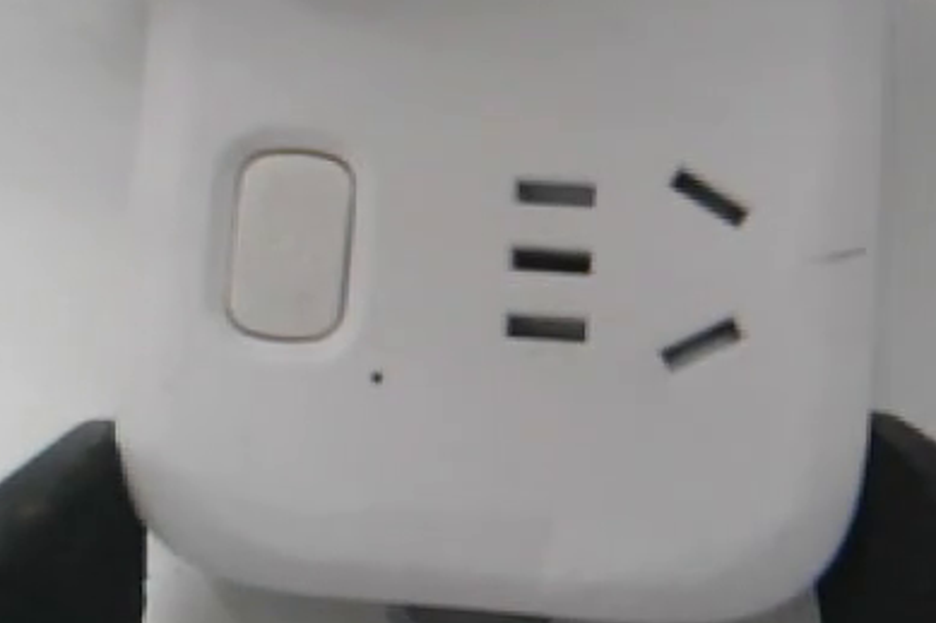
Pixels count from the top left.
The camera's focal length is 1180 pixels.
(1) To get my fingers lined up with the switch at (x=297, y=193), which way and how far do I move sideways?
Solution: left by 0.019m
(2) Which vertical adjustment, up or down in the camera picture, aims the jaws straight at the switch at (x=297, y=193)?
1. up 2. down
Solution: 1
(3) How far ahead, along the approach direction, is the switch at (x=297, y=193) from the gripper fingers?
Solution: 0.007m
